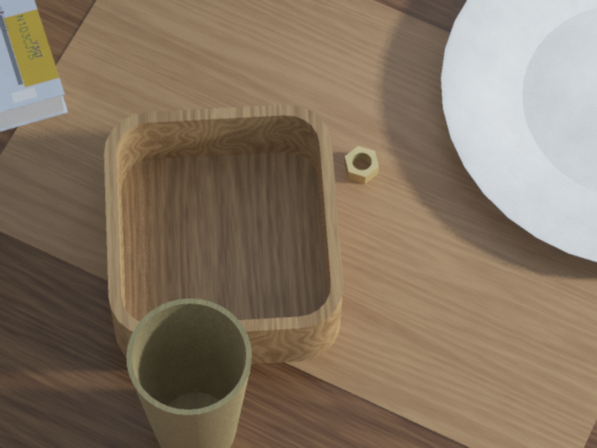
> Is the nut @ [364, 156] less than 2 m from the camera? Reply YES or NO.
YES
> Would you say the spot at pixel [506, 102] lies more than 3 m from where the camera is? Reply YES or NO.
NO
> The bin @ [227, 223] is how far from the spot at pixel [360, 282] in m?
0.09 m
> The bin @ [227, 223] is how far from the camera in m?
1.30 m
